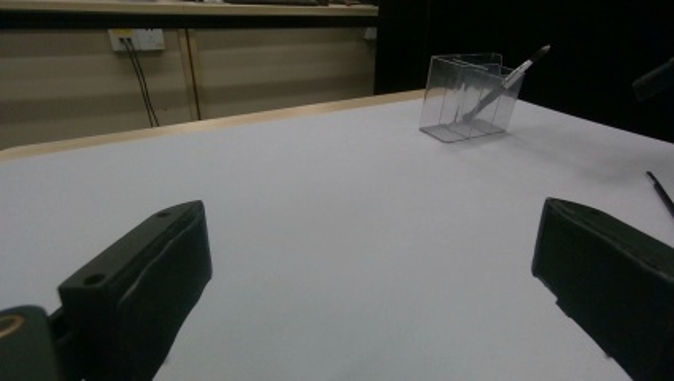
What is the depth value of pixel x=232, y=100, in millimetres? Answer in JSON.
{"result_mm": 1566}
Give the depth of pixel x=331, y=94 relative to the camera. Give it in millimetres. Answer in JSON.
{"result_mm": 1858}
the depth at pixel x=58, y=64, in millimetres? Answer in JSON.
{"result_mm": 1140}
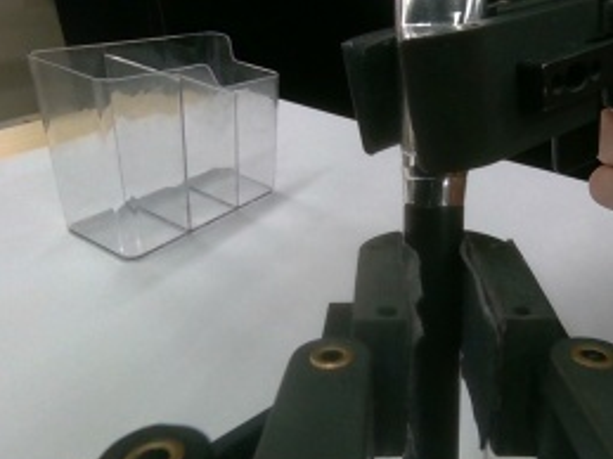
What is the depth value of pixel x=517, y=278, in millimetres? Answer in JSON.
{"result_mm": 78}
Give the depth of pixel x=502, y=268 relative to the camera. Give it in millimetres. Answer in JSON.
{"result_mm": 80}
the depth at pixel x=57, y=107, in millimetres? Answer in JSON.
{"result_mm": 275}
